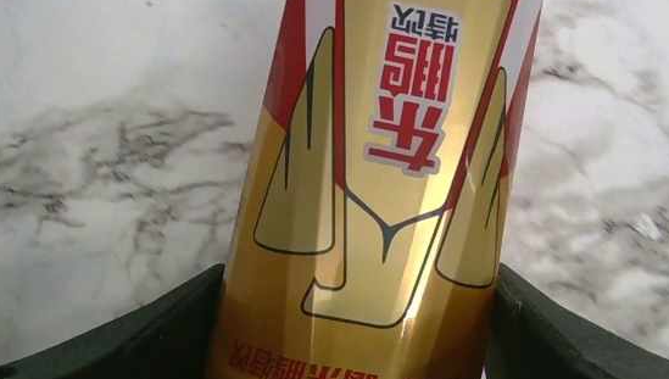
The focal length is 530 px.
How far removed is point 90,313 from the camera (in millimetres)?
185

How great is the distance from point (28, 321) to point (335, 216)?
13.2cm

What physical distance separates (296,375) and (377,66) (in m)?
0.066

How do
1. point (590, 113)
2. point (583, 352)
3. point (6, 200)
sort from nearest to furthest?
point (583, 352)
point (6, 200)
point (590, 113)

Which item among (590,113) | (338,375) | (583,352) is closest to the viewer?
(583,352)

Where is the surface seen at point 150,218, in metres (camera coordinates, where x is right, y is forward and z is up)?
(-0.064, 0.191, -0.010)

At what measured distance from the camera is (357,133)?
11.1cm

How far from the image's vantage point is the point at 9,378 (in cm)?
7.7

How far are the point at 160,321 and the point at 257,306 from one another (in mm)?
19

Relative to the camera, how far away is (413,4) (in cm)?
11.5

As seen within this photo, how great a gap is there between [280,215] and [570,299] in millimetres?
139

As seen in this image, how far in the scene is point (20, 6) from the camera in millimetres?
202

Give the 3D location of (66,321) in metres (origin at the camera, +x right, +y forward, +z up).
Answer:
(-0.090, 0.184, -0.045)

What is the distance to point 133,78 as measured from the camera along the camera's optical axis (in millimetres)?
200

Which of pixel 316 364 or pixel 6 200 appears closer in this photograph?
pixel 316 364

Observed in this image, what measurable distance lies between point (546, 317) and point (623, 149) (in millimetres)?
142

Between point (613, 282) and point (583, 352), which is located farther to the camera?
point (613, 282)

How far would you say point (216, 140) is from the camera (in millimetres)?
198

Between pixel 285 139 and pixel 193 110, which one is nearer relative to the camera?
pixel 285 139

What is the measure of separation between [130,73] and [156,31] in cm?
1.9

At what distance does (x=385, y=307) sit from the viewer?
10.7 cm

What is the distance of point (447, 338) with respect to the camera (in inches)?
4.32

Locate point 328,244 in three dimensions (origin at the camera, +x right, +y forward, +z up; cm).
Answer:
(-0.1, 10.8, -1.1)
